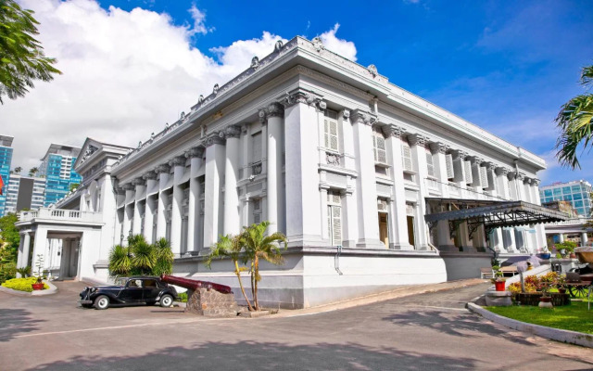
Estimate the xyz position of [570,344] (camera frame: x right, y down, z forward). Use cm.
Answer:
(538, 313, 801)

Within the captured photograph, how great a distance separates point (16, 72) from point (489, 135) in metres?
32.3

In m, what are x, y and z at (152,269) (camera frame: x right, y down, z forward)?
(-8.96, 5.21, 25.31)

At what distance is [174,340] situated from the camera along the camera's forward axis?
921 centimetres

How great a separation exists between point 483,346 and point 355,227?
40.2ft

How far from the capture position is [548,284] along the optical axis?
13406 mm

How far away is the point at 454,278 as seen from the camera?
25.4 meters

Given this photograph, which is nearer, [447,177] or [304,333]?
[304,333]

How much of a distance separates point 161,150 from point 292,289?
1998cm

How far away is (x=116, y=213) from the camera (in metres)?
39.8

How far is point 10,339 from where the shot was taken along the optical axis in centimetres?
960

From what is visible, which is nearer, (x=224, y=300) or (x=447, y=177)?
(x=224, y=300)

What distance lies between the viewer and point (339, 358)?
23.7 ft

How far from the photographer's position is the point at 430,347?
26.6 feet

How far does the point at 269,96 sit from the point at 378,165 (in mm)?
7268

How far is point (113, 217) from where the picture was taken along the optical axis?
130 feet

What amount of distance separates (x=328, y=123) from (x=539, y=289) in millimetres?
11934

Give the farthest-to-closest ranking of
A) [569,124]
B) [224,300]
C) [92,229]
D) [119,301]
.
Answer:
[92,229] > [119,301] > [224,300] > [569,124]

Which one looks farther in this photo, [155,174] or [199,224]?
[155,174]

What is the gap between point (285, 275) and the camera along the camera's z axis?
1738 cm

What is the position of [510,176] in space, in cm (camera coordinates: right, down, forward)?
(1828, -75, 3484)

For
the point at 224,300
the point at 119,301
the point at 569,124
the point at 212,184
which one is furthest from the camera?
the point at 212,184

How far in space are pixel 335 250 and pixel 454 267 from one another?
11205 millimetres
